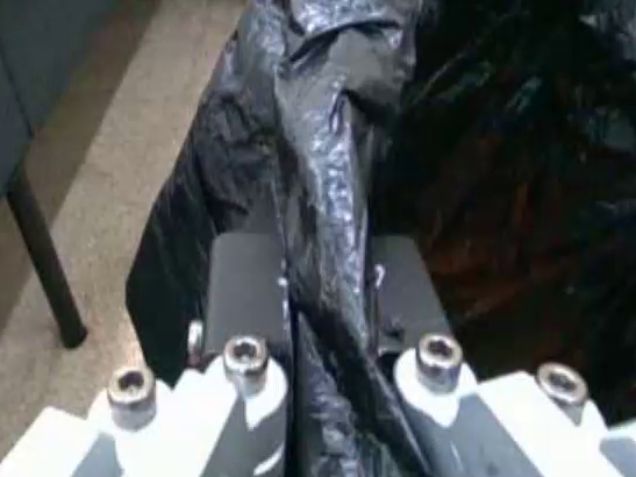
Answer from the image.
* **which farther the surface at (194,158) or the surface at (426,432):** The surface at (194,158).
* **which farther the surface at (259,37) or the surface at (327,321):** The surface at (259,37).
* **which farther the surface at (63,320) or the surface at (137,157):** The surface at (137,157).
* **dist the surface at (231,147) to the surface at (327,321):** 5.4 centimetres.
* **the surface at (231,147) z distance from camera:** 14.5 centimetres.
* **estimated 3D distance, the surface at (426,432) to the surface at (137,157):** 75.0 centimetres.
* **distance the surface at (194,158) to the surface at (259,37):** 3.1 centimetres.
